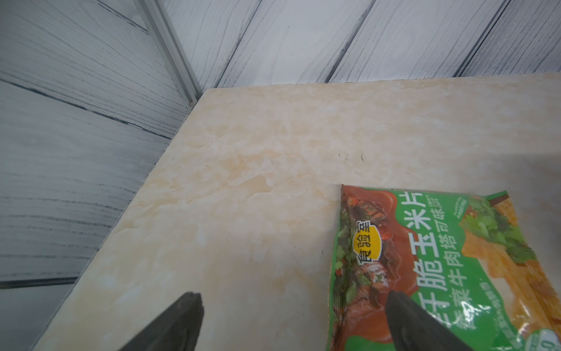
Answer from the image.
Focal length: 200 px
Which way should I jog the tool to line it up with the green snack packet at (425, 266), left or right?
right

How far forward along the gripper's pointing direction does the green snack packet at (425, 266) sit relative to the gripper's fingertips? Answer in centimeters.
3 cm

